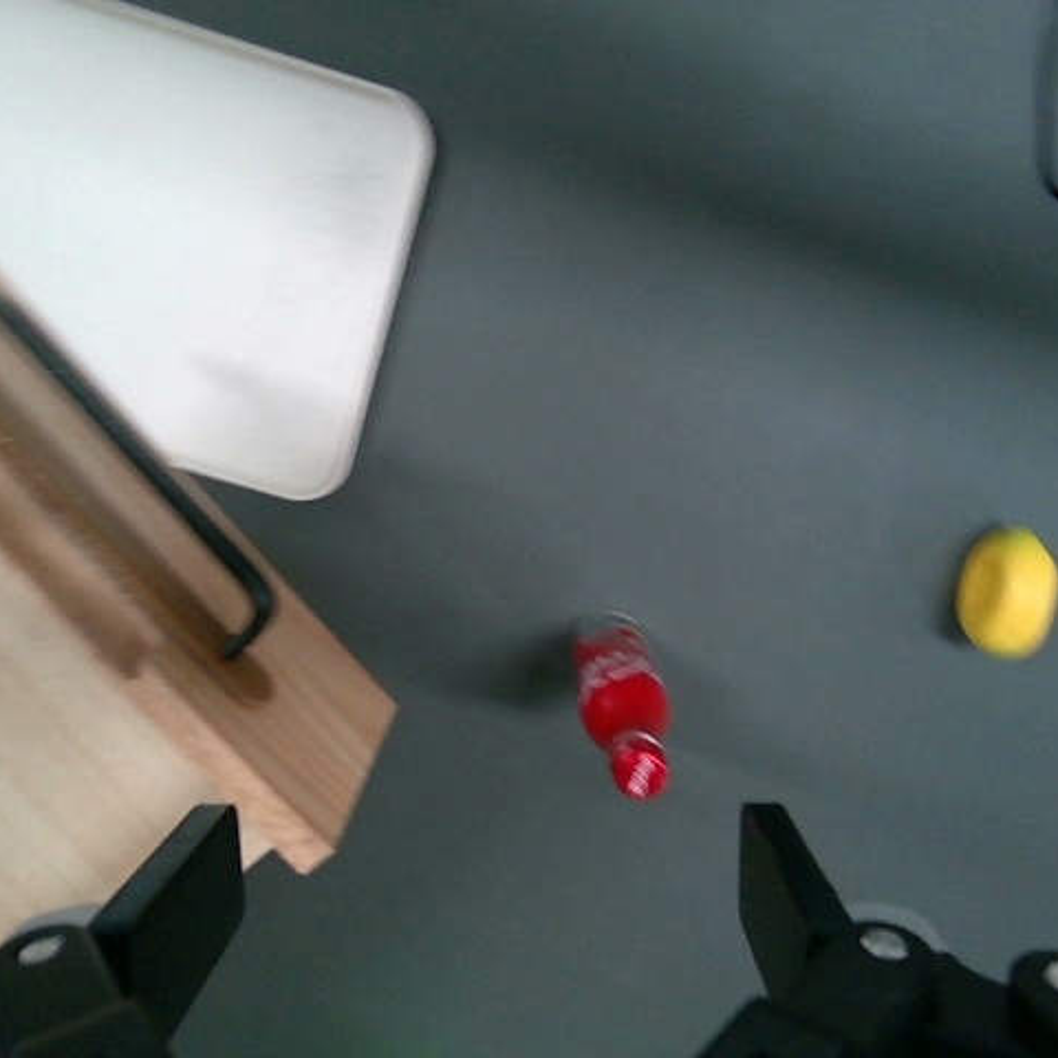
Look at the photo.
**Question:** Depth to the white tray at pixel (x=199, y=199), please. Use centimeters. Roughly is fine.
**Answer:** Approx. 54 centimeters

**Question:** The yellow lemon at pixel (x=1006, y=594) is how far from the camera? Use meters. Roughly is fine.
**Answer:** Approx. 0.55 meters

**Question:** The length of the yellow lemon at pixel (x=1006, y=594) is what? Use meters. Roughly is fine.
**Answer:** Approx. 0.08 meters

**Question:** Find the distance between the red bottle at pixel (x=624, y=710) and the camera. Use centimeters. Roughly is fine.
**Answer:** Approx. 48 centimeters

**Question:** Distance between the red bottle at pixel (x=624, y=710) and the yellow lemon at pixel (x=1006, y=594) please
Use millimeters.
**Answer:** Approx. 275 millimeters

